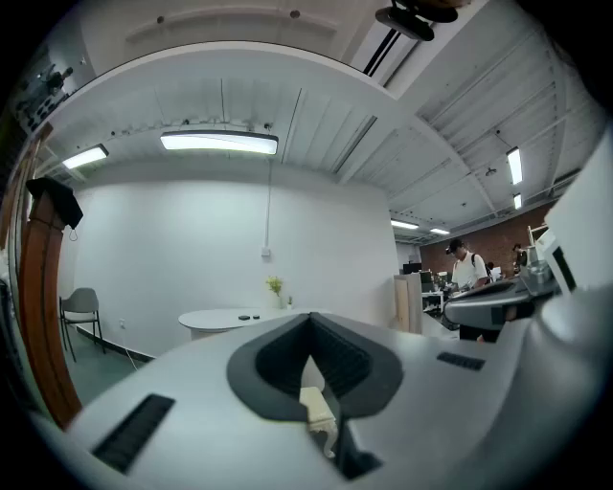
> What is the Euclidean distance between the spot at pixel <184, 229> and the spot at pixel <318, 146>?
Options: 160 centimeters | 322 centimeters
160 centimeters
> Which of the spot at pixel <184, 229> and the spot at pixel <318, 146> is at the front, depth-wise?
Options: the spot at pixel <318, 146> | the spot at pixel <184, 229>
the spot at pixel <184, 229>
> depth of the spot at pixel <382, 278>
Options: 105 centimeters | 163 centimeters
163 centimeters
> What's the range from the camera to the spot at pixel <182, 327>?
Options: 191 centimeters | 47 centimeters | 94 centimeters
94 centimeters
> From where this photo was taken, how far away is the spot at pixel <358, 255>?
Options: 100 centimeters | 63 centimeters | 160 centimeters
160 centimeters
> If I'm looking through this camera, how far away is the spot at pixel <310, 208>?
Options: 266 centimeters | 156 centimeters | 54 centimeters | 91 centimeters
156 centimeters
